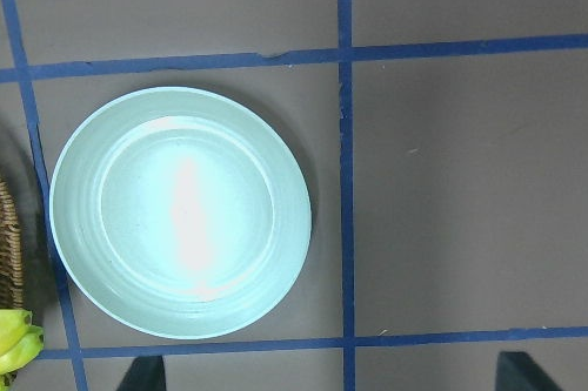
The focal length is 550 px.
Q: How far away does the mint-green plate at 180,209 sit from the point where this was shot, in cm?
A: 43
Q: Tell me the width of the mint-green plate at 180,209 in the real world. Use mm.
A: 193
